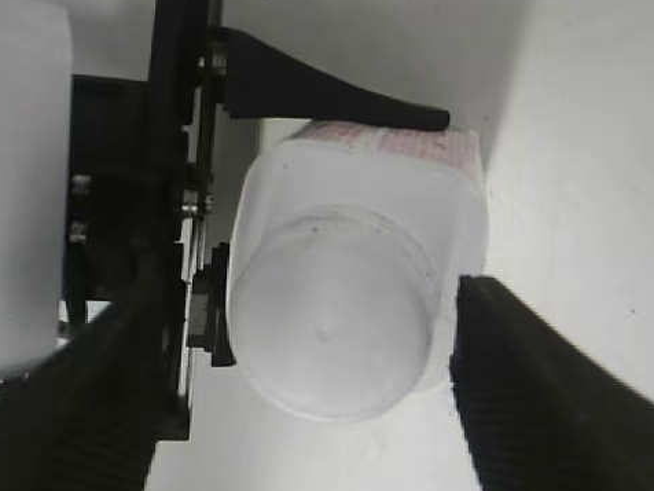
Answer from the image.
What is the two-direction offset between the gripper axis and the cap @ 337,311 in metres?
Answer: 0.004 m right / 0.005 m up.
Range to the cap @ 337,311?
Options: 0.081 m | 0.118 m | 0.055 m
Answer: 0.118 m
